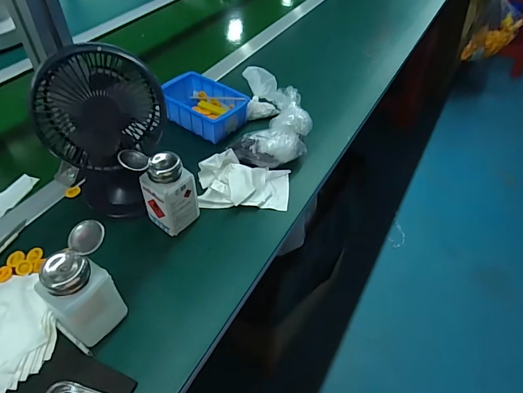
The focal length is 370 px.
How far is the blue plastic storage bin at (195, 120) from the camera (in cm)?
63.8
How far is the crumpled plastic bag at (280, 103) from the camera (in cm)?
62.0
